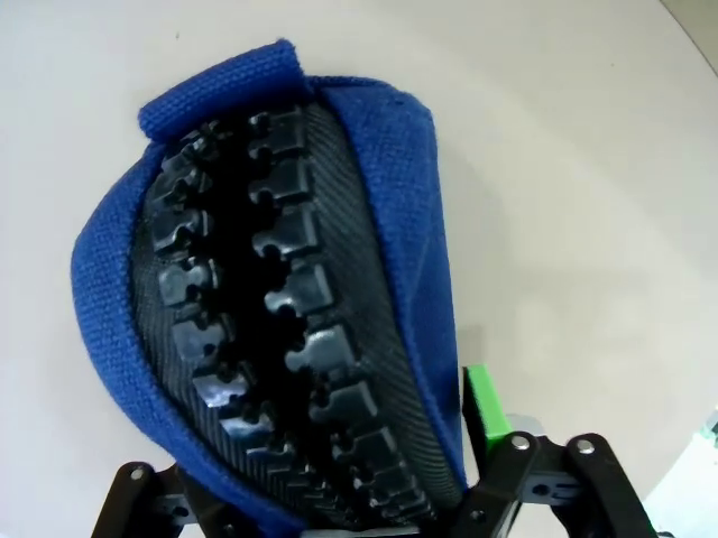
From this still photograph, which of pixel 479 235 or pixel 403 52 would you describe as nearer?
pixel 403 52

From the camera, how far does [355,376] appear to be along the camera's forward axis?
0.215 ft

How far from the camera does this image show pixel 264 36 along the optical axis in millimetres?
114

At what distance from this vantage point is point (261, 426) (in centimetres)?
6.6

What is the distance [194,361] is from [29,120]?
12.6cm

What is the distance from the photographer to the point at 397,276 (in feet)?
0.223

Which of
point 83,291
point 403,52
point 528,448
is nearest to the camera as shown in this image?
point 83,291

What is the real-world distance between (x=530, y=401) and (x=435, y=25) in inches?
6.76

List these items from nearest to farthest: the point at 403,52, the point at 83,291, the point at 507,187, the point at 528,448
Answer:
the point at 83,291 → the point at 528,448 → the point at 403,52 → the point at 507,187

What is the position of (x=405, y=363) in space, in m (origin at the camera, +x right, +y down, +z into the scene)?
(0.008, 0.016, 0.070)

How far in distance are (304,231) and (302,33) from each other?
0.090 m

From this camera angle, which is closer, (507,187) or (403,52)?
(403,52)

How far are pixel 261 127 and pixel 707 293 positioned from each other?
26.5 centimetres

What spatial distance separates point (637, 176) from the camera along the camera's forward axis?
0.499 feet

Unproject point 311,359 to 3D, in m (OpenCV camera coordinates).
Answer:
(-0.008, 0.014, 0.065)

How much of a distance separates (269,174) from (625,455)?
0.963 ft

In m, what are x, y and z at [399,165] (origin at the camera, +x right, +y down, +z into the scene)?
(0.007, -0.019, 0.070)

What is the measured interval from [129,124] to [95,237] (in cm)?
7.4

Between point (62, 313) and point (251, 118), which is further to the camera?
point (62, 313)

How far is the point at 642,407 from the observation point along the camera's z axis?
20.7 centimetres

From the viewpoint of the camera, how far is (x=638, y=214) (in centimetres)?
15.8

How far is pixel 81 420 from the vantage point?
0.488 feet

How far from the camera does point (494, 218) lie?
147 mm
